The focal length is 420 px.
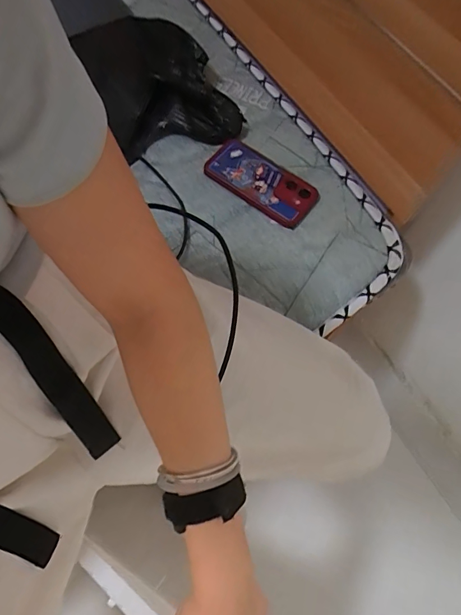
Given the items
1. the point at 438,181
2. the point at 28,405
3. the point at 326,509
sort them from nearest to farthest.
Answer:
the point at 28,405, the point at 438,181, the point at 326,509

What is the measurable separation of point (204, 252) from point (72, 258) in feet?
1.114

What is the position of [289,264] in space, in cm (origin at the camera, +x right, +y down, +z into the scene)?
(8.2, -6.1, 57.9)

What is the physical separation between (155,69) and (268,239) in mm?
328

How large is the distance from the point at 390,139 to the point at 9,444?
0.674m

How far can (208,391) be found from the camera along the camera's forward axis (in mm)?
302

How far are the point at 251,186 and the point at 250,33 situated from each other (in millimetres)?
287

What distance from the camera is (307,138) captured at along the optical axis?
650 millimetres

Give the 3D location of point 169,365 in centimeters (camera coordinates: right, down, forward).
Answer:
(-4.2, 4.0, 28.9)

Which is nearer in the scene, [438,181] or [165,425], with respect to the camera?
[165,425]

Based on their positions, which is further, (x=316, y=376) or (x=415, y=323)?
(x=415, y=323)

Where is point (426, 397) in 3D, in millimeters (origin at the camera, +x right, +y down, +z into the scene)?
(439, 201, 932)

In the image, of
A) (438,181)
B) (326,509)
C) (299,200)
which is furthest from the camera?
(326,509)

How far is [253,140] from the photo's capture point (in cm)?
63.5

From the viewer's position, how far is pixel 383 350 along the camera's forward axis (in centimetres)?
94.8

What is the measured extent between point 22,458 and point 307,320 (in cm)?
36.5

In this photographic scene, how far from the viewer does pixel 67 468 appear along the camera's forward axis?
0.420m

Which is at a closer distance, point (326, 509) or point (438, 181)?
point (438, 181)

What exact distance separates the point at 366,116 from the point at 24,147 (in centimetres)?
62.2

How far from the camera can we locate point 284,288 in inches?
22.36

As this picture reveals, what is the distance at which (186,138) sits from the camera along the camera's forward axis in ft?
2.085

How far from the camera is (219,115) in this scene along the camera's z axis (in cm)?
63.5

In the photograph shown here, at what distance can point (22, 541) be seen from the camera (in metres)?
0.395
